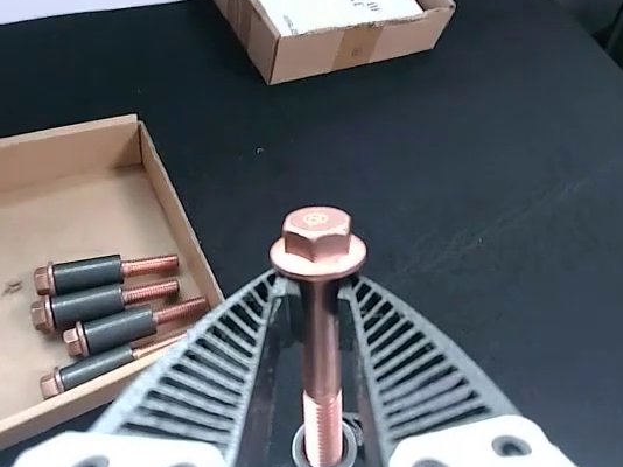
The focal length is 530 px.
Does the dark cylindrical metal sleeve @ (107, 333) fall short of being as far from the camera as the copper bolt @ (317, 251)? no
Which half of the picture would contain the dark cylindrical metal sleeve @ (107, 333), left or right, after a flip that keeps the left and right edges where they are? left
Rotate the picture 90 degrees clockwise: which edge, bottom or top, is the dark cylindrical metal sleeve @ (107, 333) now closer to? top
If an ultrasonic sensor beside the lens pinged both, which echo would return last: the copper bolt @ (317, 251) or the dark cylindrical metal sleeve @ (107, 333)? the dark cylindrical metal sleeve
